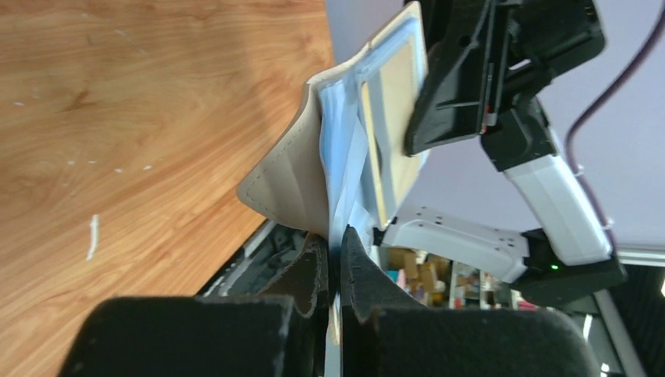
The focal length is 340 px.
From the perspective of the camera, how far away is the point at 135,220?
284 mm

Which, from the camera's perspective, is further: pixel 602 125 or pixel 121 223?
pixel 602 125

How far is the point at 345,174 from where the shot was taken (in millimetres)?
125

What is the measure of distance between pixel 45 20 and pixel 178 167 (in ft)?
0.468

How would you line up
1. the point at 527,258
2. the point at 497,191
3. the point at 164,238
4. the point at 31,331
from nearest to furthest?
the point at 31,331
the point at 164,238
the point at 527,258
the point at 497,191

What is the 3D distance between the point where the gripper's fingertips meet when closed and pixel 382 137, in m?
0.054

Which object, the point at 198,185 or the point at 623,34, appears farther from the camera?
the point at 623,34

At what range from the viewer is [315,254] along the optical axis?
0.105m

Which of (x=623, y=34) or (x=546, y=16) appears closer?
(x=546, y=16)

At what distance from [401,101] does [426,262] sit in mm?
4685

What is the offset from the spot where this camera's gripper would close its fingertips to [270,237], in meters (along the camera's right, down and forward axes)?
(-0.094, 0.046, 0.324)

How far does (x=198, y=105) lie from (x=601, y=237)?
18.68 inches

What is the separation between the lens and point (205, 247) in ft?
1.178

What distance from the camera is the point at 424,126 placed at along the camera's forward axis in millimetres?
198

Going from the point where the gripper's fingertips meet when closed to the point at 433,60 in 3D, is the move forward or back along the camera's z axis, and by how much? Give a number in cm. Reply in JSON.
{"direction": "forward", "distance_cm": 6.3}

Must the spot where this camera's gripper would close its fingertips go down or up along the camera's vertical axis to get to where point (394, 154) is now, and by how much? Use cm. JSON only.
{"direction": "up", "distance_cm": 3.8}

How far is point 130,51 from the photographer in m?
0.277

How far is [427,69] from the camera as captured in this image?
0.209m

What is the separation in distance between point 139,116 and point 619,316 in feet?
17.336

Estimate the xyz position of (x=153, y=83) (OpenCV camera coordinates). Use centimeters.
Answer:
(-16.4, -9.6, 29.8)

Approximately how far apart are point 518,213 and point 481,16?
0.647 metres

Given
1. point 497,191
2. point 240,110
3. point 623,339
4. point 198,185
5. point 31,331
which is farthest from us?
point 623,339

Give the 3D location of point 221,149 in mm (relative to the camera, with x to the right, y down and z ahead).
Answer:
(-132, -48, 381)

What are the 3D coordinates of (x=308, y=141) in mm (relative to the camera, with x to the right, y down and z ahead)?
(-10, -17, 117)

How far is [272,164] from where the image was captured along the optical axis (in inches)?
4.84

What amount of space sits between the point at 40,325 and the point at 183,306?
0.897 ft

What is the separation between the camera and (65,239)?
0.770 ft
